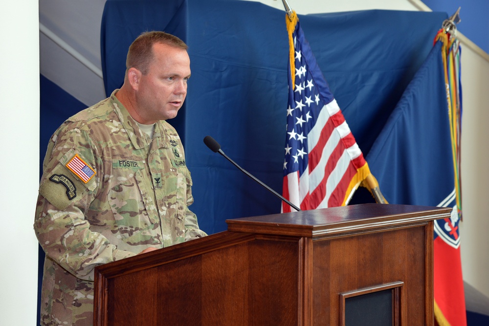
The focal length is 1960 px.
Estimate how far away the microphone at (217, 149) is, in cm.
619.8
